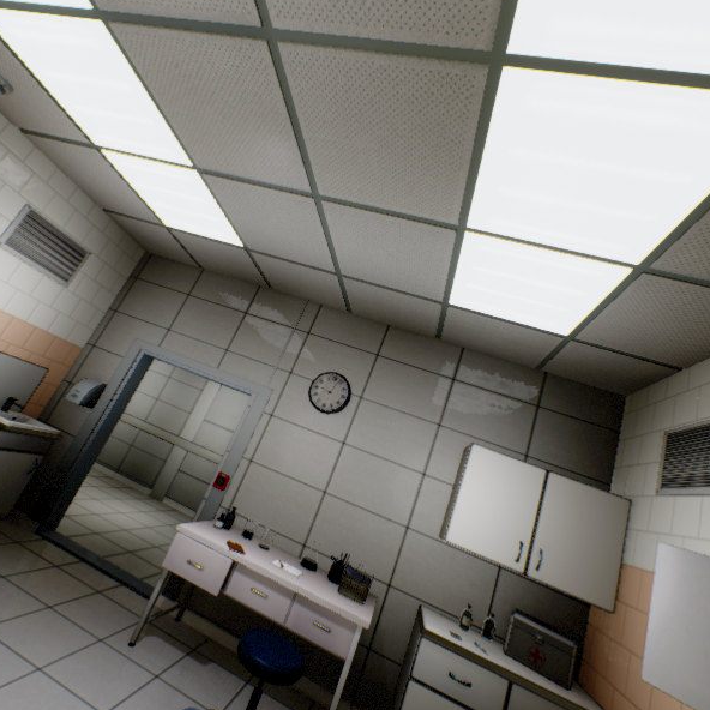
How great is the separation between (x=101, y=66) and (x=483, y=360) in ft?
12.3

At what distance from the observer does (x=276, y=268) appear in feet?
12.9

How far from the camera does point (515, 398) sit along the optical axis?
376 cm

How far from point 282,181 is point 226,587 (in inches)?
116

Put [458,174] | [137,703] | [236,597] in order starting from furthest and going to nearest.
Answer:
1. [236,597]
2. [137,703]
3. [458,174]

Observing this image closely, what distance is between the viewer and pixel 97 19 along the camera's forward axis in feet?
6.39

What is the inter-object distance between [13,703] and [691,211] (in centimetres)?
411

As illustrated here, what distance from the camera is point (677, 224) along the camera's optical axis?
5.99 feet

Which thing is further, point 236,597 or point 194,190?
point 194,190

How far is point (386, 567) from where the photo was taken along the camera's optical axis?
3.39 m

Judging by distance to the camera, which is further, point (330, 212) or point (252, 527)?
point (252, 527)

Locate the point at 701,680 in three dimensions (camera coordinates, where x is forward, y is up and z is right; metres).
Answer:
(1.59, -1.30, 1.39)

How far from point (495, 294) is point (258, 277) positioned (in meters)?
2.63

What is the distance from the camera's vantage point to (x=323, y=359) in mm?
4136

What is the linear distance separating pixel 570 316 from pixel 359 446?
2.15 meters

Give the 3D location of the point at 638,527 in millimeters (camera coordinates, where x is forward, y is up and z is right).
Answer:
(2847, -1242, 2049)

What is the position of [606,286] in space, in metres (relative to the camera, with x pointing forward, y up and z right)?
(2.38, 0.43, 1.54)

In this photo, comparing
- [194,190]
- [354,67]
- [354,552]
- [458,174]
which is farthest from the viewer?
[354,552]

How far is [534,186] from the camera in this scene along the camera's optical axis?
191 cm

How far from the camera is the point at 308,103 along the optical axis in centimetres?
194

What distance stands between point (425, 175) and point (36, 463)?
4443 mm

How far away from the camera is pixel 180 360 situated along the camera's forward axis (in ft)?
14.1

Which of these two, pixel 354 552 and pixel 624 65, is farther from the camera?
pixel 354 552
